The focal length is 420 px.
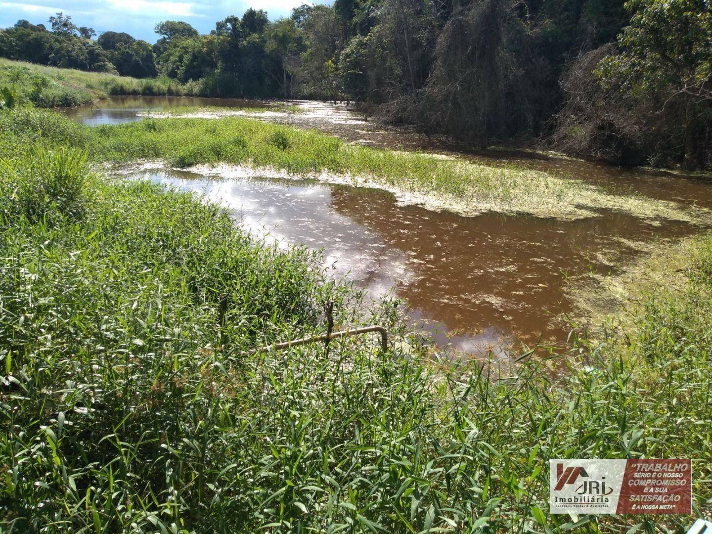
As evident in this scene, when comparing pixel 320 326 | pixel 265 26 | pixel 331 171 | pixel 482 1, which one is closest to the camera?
pixel 320 326

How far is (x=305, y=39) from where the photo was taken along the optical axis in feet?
123

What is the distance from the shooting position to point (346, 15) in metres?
26.2

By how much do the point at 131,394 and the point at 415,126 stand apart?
1610 cm

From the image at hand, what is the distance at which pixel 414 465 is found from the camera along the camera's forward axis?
5.49ft

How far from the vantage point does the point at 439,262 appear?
5473mm

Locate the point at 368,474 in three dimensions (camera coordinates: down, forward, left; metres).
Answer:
(0.89, 1.82, -0.05)

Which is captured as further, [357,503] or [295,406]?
[295,406]

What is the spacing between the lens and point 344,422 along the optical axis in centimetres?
204

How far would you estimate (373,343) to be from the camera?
344 cm

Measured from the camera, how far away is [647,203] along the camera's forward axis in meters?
8.09

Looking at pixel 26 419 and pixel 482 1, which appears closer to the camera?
pixel 26 419

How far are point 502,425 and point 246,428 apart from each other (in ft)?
4.07

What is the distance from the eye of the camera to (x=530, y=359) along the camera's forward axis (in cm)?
329

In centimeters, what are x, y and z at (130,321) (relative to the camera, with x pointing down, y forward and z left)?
(29, 224, 119)

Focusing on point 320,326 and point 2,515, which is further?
point 320,326

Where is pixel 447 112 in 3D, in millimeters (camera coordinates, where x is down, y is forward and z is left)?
(-4905, 13508, -2905)

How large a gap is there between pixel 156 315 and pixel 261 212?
5011mm

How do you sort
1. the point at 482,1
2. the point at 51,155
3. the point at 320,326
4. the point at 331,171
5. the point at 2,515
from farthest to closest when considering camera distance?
the point at 482,1, the point at 331,171, the point at 51,155, the point at 320,326, the point at 2,515

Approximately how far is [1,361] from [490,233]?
5.96 metres

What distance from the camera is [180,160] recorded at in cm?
989

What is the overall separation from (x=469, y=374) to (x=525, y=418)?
855 mm

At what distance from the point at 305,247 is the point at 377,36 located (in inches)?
576
